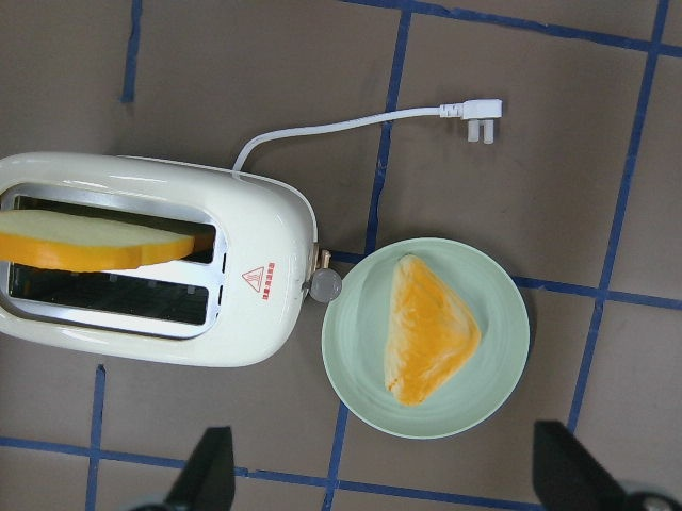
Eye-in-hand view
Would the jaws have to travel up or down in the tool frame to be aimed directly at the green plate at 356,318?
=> down
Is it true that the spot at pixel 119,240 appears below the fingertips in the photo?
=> no
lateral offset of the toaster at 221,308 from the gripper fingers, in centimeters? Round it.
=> left 9 centimeters
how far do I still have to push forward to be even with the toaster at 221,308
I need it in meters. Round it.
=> 0.17 meters
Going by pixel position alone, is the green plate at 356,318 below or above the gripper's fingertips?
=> above
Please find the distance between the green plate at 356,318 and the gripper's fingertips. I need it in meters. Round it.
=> 0.32 meters
